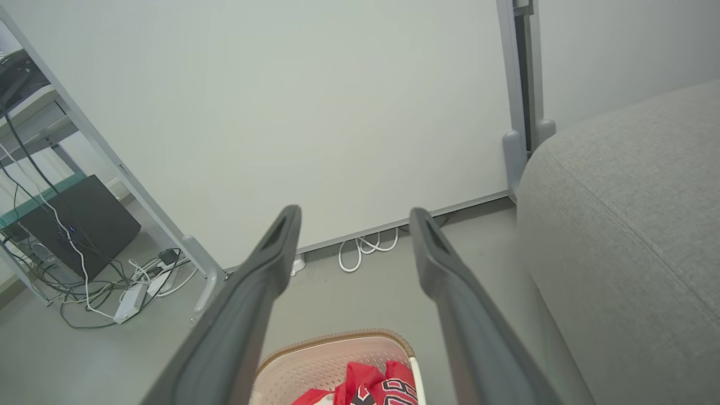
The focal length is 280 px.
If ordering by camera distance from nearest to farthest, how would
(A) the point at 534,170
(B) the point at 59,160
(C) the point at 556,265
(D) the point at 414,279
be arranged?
(C) the point at 556,265, (A) the point at 534,170, (D) the point at 414,279, (B) the point at 59,160

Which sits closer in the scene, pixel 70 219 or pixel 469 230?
pixel 469 230

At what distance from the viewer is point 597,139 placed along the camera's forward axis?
1.063 feet

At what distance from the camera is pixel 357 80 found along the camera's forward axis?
23.01 inches

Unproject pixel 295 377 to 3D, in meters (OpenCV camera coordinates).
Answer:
(-0.115, 0.323, 0.493)

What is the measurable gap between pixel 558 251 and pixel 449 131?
38.6 cm

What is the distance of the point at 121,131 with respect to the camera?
664mm

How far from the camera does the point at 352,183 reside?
719mm

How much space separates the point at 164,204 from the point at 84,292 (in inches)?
44.63

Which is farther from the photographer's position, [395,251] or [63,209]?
[63,209]

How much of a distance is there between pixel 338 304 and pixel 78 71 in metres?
0.82

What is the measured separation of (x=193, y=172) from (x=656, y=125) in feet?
2.89

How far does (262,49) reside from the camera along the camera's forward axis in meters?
0.56

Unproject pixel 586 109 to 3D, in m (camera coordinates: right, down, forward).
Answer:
(0.516, -0.206, 0.603)

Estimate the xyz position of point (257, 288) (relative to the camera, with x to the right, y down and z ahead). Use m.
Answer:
(-0.026, 0.023, 0.072)

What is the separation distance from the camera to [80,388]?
0.81 metres

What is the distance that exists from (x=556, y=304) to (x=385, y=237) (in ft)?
1.78

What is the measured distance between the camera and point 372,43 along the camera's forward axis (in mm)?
547

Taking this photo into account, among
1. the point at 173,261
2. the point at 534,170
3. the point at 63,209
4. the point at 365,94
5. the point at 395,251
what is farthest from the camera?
the point at 63,209

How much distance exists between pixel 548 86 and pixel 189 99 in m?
0.80

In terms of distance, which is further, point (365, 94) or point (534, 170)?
point (365, 94)

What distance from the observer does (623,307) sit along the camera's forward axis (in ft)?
0.73

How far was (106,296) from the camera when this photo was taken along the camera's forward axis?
123.8cm
